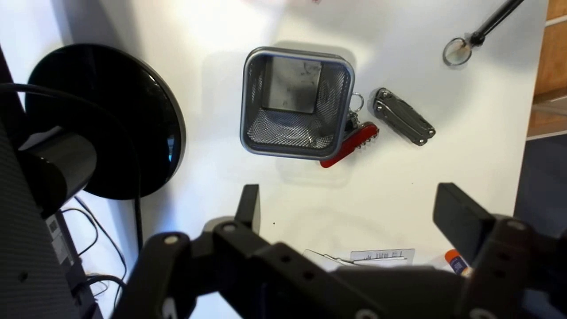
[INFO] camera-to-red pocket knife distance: 43.2 centimeters.
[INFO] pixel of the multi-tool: (x=403, y=115)
